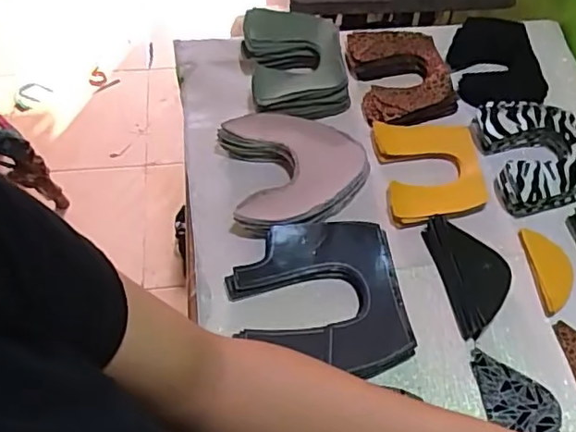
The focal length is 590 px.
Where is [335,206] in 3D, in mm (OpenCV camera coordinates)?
(57, -11, 714)

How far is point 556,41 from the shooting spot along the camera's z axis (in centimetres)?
92.5

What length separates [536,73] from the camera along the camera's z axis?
0.861m

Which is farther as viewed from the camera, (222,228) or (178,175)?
(178,175)

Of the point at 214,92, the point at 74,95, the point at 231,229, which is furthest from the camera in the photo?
the point at 74,95

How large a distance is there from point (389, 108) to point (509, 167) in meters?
0.188

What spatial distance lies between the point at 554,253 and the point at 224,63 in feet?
1.741

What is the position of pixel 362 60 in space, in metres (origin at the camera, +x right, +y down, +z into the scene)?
(0.111, -0.230, 0.876)

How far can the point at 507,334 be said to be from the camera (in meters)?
0.642

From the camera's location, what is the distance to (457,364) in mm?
623

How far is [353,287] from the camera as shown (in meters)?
0.677

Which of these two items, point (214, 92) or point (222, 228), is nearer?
point (222, 228)

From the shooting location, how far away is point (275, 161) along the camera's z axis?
78.3cm

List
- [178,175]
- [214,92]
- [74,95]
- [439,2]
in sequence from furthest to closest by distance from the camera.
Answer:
[74,95] > [178,175] > [439,2] > [214,92]

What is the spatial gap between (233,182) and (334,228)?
0.548 feet

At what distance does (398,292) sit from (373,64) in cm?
38.3

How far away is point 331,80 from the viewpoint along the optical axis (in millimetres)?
798

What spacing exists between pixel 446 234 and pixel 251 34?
0.400 m

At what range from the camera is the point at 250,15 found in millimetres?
847

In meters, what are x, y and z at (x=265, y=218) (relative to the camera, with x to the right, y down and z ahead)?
(-0.025, 0.003, 0.683)

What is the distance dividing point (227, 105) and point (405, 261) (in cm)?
34.1

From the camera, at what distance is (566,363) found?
62.7cm

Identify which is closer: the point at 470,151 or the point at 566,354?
the point at 566,354
